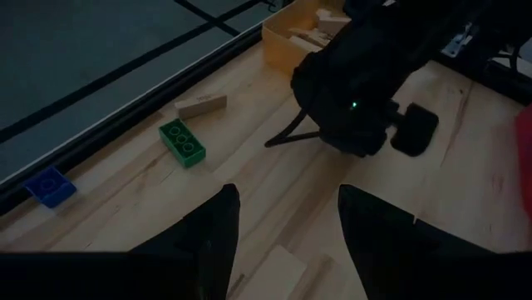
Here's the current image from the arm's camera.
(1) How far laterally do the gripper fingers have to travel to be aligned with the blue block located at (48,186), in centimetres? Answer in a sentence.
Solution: The left/right gap between the gripper fingers and the blue block located at (48,186) measures 25.1 centimetres to the left.
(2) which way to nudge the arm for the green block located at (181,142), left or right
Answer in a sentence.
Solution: From the hand's current position, the green block located at (181,142) is to the left.
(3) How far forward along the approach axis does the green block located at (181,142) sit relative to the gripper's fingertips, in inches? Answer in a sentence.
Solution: Only counting the approach direction, the green block located at (181,142) is forward of the fingertip plane by 9.5 inches.
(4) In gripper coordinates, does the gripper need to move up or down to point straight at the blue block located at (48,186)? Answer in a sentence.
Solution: In the tool frame, pointing straight at the blue block located at (48,186) requires the gripper to move down.
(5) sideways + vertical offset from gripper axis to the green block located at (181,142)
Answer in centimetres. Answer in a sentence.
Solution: In the gripper's frame, pointing the fingers straight at the green block located at (181,142) calls for a shift of 12.5 centimetres to the left and 5.3 centimetres down.
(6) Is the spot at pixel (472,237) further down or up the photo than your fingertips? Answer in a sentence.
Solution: In the photo, the spot at pixel (472,237) appears further down.
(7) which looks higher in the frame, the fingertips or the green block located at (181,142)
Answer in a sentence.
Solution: The green block located at (181,142) is higher in the frame.
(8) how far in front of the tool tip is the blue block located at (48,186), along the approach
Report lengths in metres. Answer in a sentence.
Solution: Measured along the approach axis, the fingertips are short of the blue block located at (48,186) by 0.165 metres.
